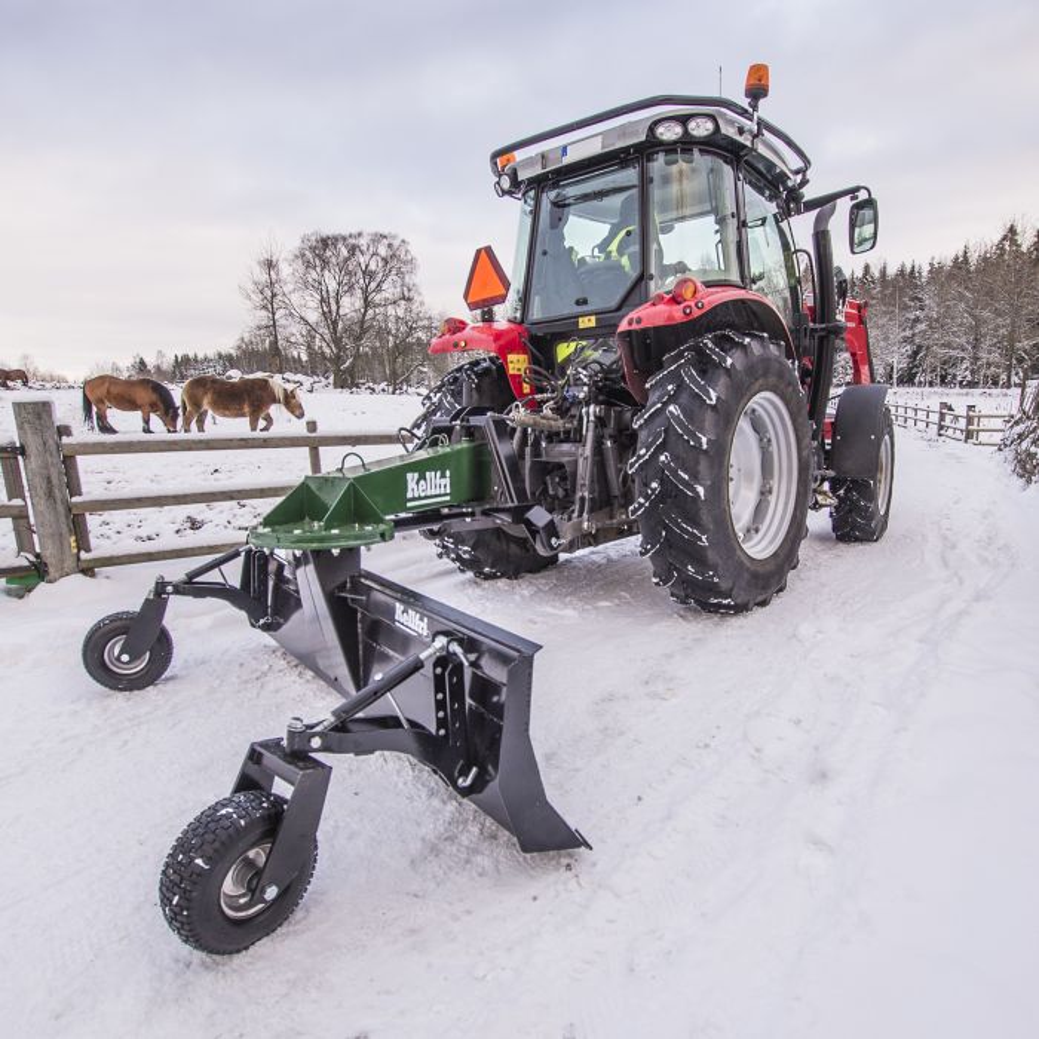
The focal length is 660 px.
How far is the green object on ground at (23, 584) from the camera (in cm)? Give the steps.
Endpoints: (3, 590), (42, 582)
Real span ≈ 24.1 cm
Span in pixels = √((42 - 3)² + (590 - 582)²) = 40 px
Distance from the camera = focal length × real span / span in pixels = 660 × 24.1 / 40 = 397.7 cm
